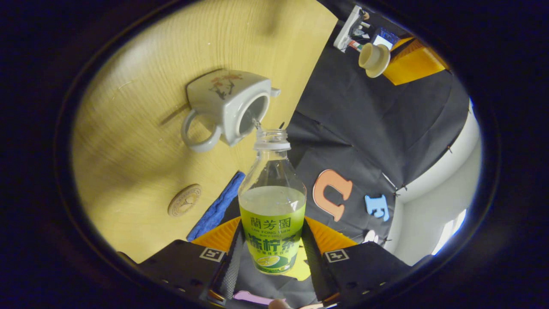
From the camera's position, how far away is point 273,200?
0.322 feet

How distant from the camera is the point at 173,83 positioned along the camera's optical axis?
0.292ft

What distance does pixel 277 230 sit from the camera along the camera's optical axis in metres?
0.10

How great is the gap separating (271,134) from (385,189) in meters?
1.45

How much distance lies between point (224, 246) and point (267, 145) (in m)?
0.10

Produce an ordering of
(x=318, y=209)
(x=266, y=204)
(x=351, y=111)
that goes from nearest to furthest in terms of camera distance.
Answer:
(x=266, y=204) < (x=318, y=209) < (x=351, y=111)

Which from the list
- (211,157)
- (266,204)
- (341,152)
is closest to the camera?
(266,204)

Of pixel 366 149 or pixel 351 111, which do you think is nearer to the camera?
pixel 351 111

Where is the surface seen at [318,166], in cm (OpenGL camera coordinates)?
(26.7, -5.9, -82.7)

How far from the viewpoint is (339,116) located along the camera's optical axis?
2.907 ft

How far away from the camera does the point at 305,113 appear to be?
982 millimetres

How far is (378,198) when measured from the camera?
90.8cm

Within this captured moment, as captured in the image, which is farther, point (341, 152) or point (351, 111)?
point (341, 152)

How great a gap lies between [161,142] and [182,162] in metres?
0.07

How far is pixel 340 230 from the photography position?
0.68 m

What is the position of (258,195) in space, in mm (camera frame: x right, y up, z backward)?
(-13, -32, -100)

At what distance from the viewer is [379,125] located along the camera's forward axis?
0.79 metres

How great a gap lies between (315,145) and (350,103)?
1.437ft

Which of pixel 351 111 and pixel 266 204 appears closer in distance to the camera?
pixel 266 204

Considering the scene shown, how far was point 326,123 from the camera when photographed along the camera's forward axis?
97.8 cm

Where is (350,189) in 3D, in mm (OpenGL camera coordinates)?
(522, -254, -838)

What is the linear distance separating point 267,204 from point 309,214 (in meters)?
0.68

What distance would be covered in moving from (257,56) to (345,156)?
37.98 inches
